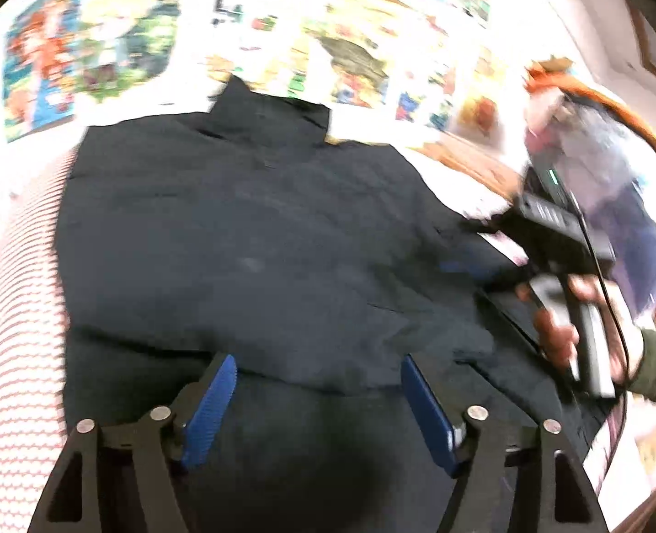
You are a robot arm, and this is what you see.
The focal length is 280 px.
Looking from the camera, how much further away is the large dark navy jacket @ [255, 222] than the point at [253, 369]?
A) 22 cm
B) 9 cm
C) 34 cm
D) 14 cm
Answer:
B) 9 cm
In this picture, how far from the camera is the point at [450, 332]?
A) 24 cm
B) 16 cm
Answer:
A) 24 cm
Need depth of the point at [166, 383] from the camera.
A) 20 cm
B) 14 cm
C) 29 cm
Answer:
B) 14 cm
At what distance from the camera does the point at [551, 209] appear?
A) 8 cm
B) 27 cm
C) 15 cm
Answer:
C) 15 cm
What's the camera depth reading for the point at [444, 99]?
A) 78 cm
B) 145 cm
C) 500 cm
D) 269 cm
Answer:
A) 78 cm
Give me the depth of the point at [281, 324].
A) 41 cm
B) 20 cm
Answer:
B) 20 cm
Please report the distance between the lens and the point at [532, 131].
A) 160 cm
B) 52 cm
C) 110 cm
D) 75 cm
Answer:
B) 52 cm
